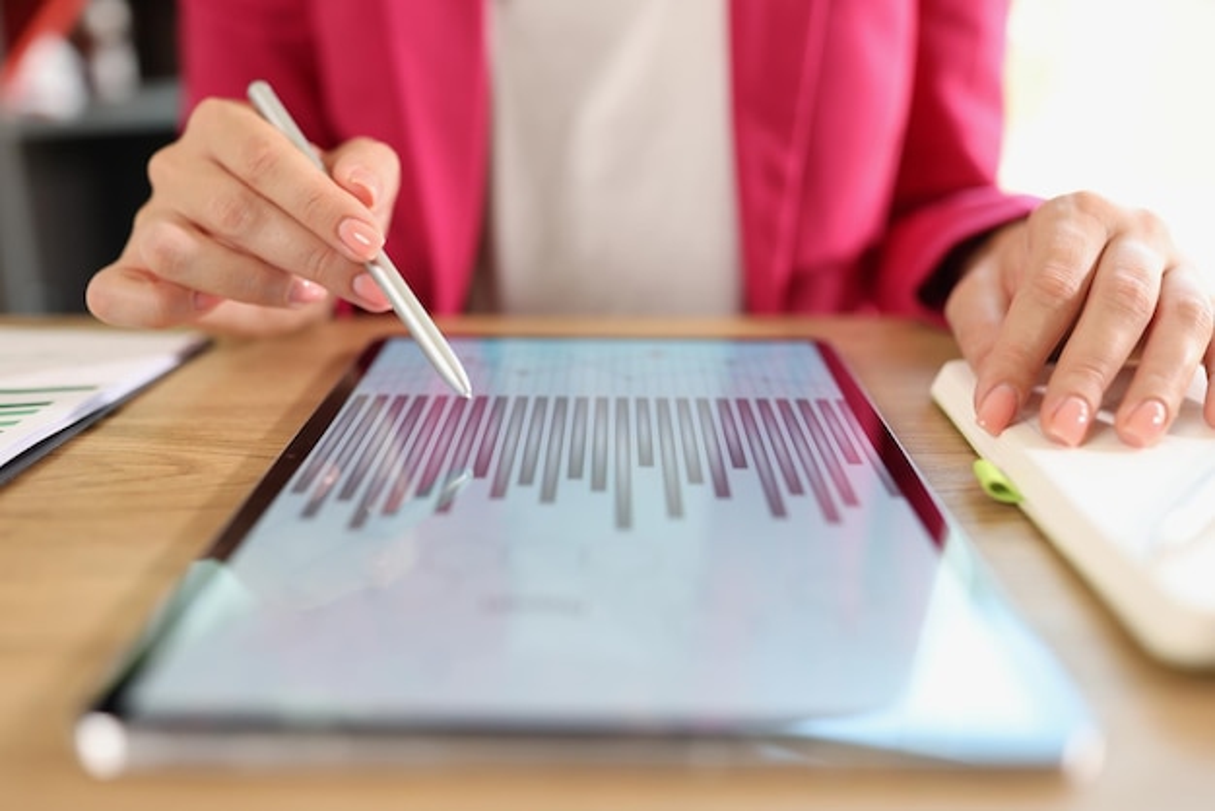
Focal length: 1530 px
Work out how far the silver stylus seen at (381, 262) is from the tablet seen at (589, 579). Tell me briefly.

About 17.0 cm.

